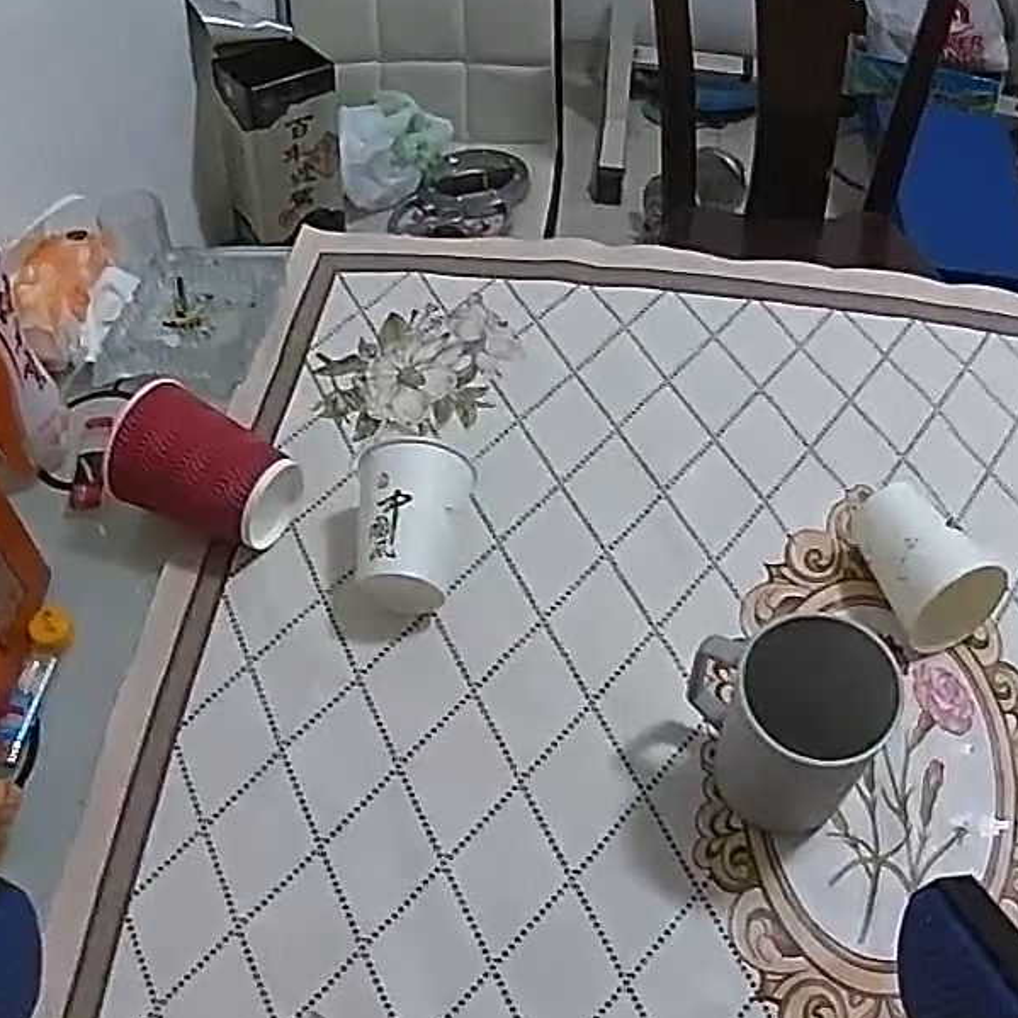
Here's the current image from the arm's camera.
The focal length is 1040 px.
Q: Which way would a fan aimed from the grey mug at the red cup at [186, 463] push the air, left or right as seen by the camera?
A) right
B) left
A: B)
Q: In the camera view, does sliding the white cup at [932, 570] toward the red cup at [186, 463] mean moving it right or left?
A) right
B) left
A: B)
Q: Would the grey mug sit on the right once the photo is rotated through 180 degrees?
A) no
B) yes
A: A)
